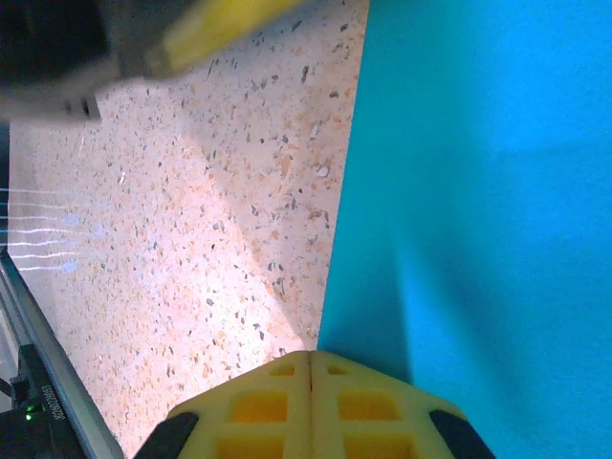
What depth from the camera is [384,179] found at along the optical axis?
0.258 feet

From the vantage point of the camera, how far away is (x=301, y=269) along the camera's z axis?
10.2cm

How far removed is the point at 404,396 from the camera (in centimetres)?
6.9

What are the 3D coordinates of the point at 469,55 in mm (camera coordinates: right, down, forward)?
(29, -32, 66)

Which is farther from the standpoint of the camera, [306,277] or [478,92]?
[306,277]

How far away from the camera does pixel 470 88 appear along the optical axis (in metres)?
0.066

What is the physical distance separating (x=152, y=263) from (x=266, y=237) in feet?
0.261

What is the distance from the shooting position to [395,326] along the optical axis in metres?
0.079

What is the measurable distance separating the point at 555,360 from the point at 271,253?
73 millimetres

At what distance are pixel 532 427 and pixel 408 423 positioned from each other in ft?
0.071

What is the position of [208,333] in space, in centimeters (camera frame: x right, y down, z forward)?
(-3.6, 3.6, 13.5)

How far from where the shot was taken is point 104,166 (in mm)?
207

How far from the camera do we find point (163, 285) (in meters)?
0.158

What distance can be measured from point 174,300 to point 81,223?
0.422 feet

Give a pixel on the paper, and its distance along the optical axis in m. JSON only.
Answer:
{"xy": [478, 191], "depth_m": 0.066}

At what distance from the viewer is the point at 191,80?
5.50 inches

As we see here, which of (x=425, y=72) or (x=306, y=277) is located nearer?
(x=425, y=72)

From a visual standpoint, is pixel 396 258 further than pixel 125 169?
No
